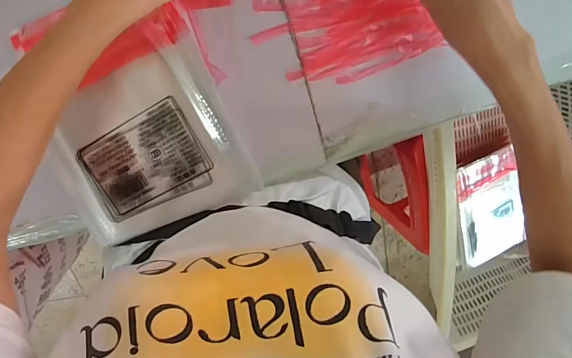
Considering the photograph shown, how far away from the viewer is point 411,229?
2.592 feet

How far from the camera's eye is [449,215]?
51.9 cm

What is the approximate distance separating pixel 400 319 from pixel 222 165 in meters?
0.193

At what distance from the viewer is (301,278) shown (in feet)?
0.722

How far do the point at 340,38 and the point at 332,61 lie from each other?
21 millimetres

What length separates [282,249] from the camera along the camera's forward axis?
0.821ft

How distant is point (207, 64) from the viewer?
0.965 feet

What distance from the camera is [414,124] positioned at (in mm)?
364

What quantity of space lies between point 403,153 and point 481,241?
0.211 meters

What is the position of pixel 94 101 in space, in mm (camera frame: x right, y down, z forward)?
(-179, -74, 346)

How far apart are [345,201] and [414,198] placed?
363 millimetres

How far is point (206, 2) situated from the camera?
0.967ft

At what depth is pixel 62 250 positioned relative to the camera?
777mm

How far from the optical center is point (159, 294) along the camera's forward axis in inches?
8.11

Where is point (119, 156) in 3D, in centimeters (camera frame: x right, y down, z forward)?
(-14.2, -1.9, 32.6)

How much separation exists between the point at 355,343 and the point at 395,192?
3.401 feet

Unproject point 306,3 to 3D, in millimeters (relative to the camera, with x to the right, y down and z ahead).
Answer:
(23, -144, 314)

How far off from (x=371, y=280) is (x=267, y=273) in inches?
2.40
